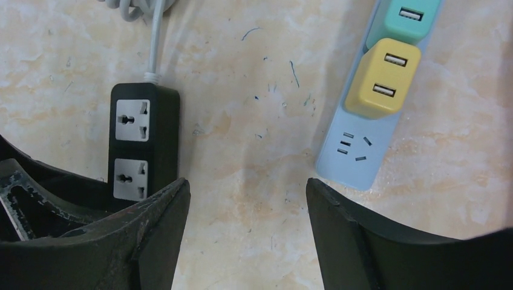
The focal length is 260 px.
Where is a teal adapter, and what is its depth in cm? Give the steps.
Position in the image: (405, 16)
Edges: (372, 24), (432, 24)
Span in the image = 432 - 372 = 60 px
Real span ≈ 3.4 cm
Distance from the camera = focal length × real span / span in the image = 260 × 3.4 / 60 = 14.7 cm
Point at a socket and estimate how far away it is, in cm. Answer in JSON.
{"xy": [342, 167], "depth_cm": 19.5}
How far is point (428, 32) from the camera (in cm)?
14.3
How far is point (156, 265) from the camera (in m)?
0.097
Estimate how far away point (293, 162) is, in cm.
22.7
